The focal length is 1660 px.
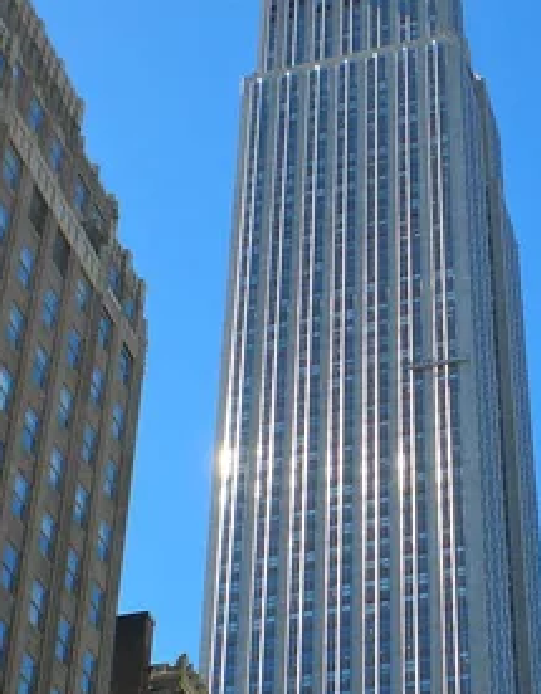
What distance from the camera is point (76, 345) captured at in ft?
229

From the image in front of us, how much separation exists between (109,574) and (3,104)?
63.2 ft

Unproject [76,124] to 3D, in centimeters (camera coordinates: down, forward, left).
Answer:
(-1000, 7667, 869)

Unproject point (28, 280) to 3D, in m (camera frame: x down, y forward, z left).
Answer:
(-2.56, 66.02, 9.39)

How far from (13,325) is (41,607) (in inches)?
421

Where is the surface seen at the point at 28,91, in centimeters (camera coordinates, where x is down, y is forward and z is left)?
(-1051, 7045, 993)

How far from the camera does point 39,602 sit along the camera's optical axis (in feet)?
201

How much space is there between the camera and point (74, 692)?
204ft

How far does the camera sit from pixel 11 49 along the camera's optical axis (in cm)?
7009

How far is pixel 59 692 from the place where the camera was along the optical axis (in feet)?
201

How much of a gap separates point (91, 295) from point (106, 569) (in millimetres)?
12037

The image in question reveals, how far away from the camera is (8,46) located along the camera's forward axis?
69.9m

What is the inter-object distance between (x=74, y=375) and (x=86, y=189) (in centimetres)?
1051

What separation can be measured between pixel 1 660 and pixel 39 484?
26.3ft

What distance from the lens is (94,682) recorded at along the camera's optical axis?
211 feet

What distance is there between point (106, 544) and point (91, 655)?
5.67 metres

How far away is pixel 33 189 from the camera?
68268 mm

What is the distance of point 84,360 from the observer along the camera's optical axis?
70.0 m
